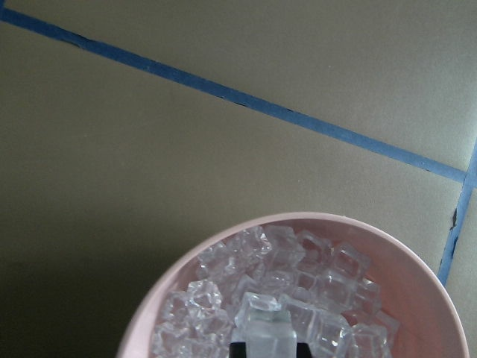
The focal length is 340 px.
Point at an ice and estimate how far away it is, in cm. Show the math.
Pixel: (350, 262)
Endpoints: (333, 252), (366, 270)
Span in the image = √((366 - 333)² + (270 - 252)²) = 38 px
Real span ≈ 2.6 cm
Depth = focal length · real span / span in the image = 340 · 2.6 / 38 = 23.3 cm
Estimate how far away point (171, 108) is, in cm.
27.0
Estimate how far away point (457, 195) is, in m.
0.30
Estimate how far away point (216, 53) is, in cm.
27.4
